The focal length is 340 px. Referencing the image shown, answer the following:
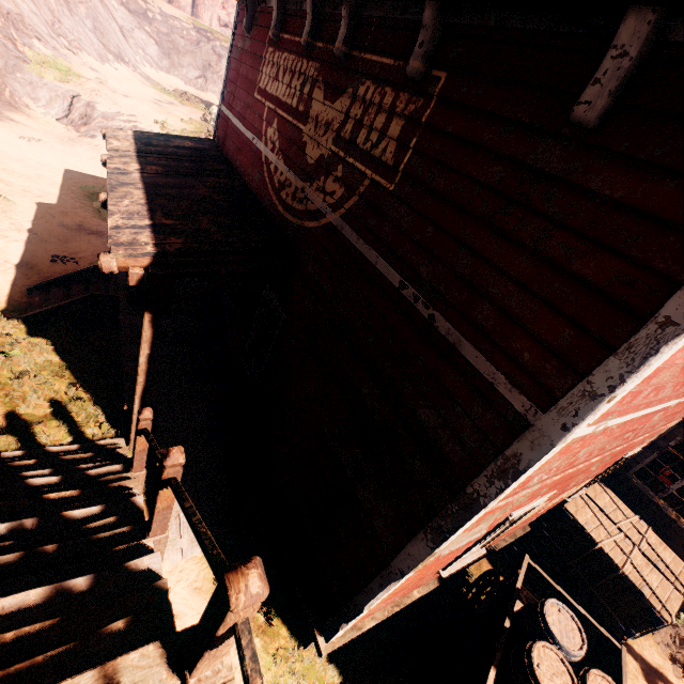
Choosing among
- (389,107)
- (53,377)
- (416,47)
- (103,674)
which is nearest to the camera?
(103,674)

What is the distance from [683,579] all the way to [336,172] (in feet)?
31.4

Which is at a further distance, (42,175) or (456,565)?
(42,175)

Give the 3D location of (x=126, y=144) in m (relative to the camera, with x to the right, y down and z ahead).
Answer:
(-4.49, -4.11, 7.13)

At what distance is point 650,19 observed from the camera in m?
1.71

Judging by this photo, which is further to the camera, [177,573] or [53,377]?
[53,377]

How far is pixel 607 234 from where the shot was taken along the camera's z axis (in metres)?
1.96

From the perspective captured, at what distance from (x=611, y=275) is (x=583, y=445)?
1602mm

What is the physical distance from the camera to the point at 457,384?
2746mm

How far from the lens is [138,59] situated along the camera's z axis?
29422mm

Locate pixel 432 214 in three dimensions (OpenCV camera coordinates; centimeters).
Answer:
(79, -112, 299)

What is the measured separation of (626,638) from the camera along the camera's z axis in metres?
5.99

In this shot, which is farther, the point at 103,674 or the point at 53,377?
the point at 53,377

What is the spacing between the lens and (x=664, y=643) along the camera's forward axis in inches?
282

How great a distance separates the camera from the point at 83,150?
15.4 metres

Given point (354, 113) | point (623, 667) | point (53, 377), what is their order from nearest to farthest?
point (354, 113), point (623, 667), point (53, 377)

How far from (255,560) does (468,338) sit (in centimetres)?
207

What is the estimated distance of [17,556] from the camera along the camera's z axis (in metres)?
2.73

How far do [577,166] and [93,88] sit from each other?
2592 centimetres

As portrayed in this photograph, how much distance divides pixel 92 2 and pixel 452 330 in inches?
1431

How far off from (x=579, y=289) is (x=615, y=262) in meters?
0.22

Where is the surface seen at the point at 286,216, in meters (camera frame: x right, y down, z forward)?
(-0.85, -1.95, 5.30)

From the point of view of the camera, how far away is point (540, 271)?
2.26 m
